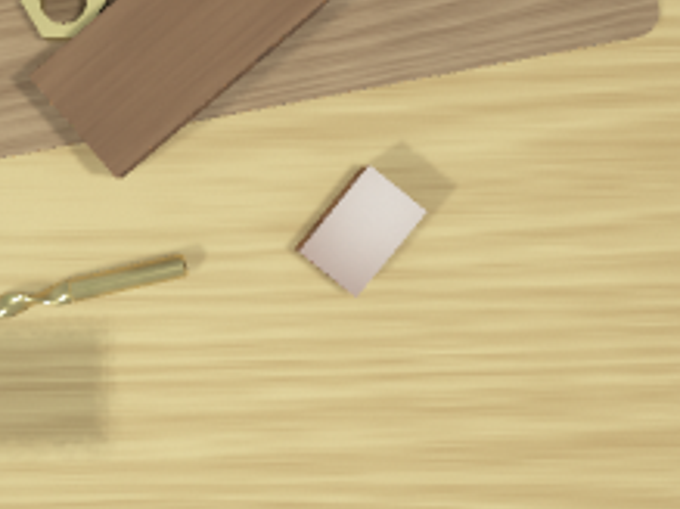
Which one is more distant from the lens: the block at (184, 35) or pixel (222, 321)?
pixel (222, 321)
Does pixel (293, 327) lie beyond 8 inches of the camera? Yes or no?
yes
What distance is pixel (656, 69) from the camera at in inches? Just the number.
15.6
camera to pixel (178, 85) longer than camera to pixel (510, 48)? Yes or no?
no
Give me the depth of pixel (523, 35). Give it in inches. Just the number.
15.2
Say whether pixel (513, 10) is located less than 30 inches from the camera that shot this. Yes or no?
yes
how far is it pixel (178, 85) to pixel (222, 321)
Give it in inches. Just the number.
3.7
Taking depth into account, what's the distance between the block at (184, 35) and pixel (513, 10) in inches? Just the number.
5.0
